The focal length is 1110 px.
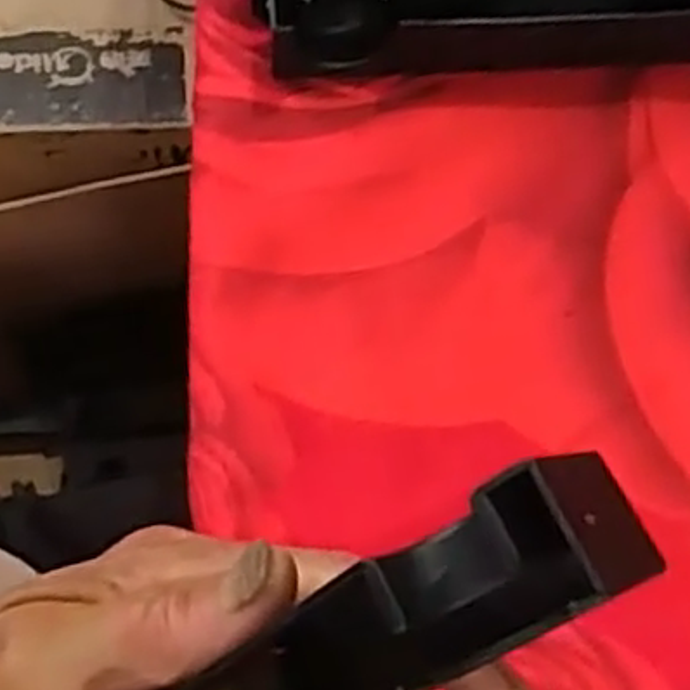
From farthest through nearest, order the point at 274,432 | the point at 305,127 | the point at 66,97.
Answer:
the point at 66,97, the point at 305,127, the point at 274,432

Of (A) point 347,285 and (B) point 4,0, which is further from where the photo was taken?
(B) point 4,0

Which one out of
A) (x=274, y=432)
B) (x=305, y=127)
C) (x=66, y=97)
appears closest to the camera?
(x=274, y=432)

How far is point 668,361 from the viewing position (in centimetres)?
35.4

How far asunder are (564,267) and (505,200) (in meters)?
0.03

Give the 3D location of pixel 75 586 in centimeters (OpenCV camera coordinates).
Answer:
(-5.8, 5.2, 23.7)

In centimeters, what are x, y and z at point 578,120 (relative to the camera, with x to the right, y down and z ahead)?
(7.9, -7.7, 38.2)

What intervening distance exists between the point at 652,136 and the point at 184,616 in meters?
0.24

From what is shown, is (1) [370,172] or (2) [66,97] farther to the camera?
(2) [66,97]

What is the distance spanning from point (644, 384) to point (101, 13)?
54.3 centimetres

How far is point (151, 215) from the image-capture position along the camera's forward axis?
71.1 cm

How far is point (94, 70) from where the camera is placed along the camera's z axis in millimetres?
743

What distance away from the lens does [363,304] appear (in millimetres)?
355

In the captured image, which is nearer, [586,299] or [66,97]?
[586,299]

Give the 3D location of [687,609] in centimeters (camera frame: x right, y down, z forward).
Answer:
(9.6, 7.4, 32.6)

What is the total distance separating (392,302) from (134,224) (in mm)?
399

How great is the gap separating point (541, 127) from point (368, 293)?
8.6cm

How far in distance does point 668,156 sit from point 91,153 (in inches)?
18.61

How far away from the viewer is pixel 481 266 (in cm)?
36.1

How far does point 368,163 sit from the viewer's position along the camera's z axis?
371 mm

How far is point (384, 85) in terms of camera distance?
15.15 inches

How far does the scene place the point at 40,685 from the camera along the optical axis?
0.721 feet

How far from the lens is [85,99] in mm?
728
